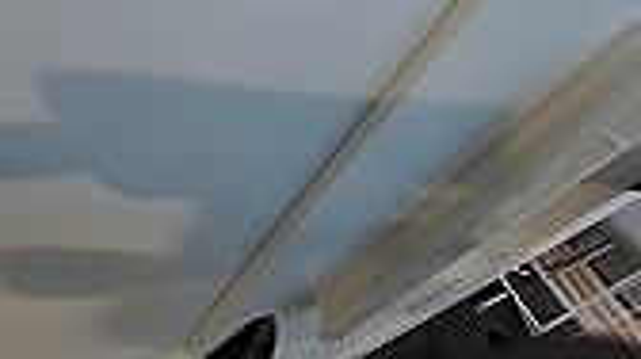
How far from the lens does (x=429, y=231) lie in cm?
17.2

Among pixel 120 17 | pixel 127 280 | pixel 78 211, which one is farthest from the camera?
pixel 127 280

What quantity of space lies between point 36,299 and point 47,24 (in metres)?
0.109

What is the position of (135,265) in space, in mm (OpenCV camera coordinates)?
(-68, 29, 128)

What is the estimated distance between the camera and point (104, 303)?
144 millimetres

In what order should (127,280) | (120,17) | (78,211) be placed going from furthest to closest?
(127,280) → (78,211) → (120,17)

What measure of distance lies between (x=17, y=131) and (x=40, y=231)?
38 millimetres

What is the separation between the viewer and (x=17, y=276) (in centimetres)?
10.9

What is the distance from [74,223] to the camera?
0.326 feet

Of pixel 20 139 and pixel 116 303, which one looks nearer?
pixel 20 139

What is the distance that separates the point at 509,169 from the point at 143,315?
18.1 centimetres

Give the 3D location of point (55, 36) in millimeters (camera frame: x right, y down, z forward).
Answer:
(-47, -27, 61)

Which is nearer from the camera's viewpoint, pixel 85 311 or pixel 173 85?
pixel 173 85

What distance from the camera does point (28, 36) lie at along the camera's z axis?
5.9cm

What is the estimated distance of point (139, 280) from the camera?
0.139 meters

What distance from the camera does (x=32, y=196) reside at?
8.6cm

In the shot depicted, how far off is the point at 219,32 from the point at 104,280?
0.107 metres

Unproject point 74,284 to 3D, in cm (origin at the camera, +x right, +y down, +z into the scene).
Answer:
(-8.8, 3.5, 12.4)

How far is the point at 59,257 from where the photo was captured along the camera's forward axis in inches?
4.29

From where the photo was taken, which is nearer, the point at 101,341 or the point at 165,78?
the point at 165,78

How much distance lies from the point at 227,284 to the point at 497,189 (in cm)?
13.6

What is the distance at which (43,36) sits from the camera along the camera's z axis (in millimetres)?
60

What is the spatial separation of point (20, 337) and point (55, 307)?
1.09 inches
